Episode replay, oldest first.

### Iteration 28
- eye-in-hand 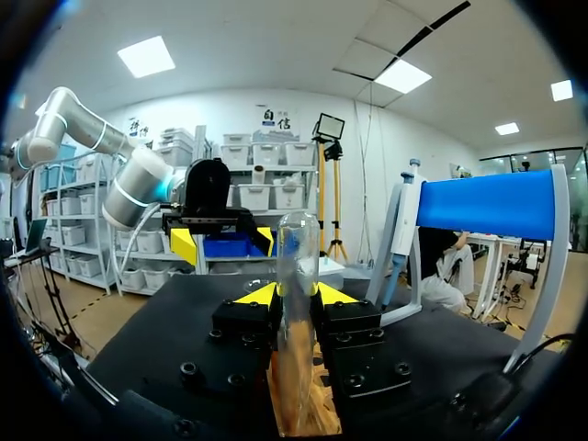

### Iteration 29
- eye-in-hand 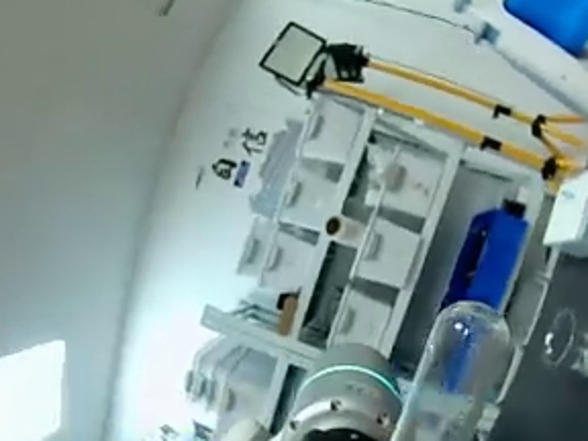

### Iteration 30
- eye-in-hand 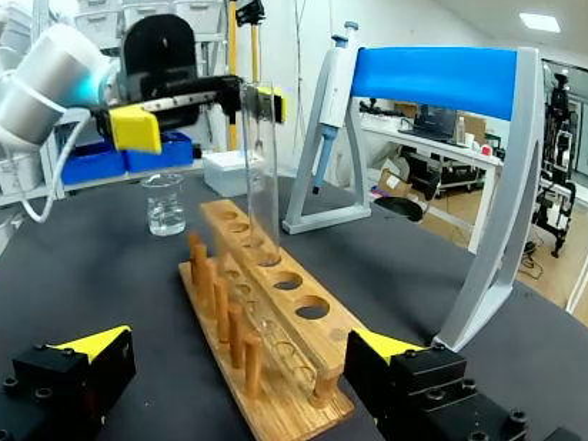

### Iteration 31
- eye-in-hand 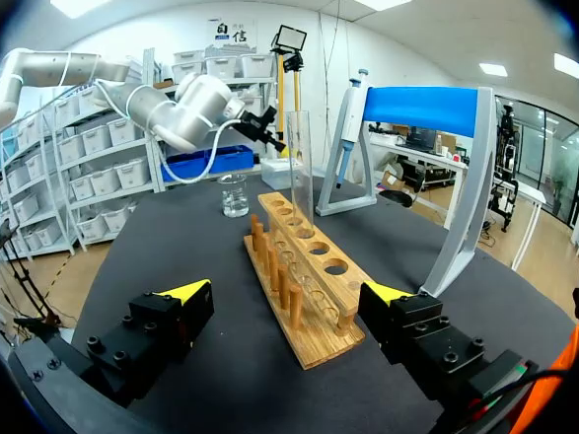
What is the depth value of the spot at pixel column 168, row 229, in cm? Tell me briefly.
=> Roughly 41cm from the viewpoint.
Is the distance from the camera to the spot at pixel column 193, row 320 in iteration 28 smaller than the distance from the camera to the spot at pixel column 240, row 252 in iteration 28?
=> yep
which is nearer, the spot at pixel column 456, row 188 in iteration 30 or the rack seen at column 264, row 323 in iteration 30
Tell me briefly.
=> The nearer one is the rack seen at column 264, row 323 in iteration 30.
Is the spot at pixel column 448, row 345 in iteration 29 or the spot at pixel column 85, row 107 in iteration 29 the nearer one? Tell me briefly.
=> The spot at pixel column 448, row 345 in iteration 29 sits closer.
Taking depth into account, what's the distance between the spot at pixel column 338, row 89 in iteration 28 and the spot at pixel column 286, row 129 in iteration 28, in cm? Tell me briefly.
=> Close to 100cm.
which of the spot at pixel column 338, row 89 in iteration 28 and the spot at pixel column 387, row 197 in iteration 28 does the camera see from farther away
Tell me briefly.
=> The spot at pixel column 387, row 197 in iteration 28 is farther.
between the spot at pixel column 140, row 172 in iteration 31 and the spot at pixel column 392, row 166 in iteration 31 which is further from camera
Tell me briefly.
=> The more distant is the spot at pixel column 392, row 166 in iteration 31.
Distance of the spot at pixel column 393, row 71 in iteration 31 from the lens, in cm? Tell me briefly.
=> Somewhere near 253cm.
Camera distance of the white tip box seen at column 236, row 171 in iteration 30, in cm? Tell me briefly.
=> It's roughly 58cm from the lens.
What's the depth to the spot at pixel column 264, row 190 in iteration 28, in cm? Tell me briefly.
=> That's 169cm.
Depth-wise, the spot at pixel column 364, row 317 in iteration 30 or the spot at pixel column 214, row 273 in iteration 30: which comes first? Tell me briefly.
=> Pretty sure it's the spot at pixel column 214, row 273 in iteration 30.
